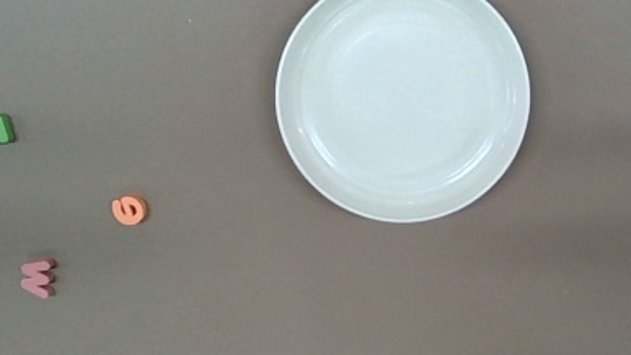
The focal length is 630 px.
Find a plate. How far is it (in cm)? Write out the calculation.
Position in the image: (403, 77)
Endpoints: (276, 96), (529, 96)
Size in pixels = 529 − 276 = 253 px
True size ≈ 19.8 cm
Distance = focal length × true size / size in pixels = 630 × 19.8 / 253 = 49.3 cm
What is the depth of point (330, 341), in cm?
57.5
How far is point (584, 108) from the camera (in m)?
0.519
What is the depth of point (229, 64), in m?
0.508
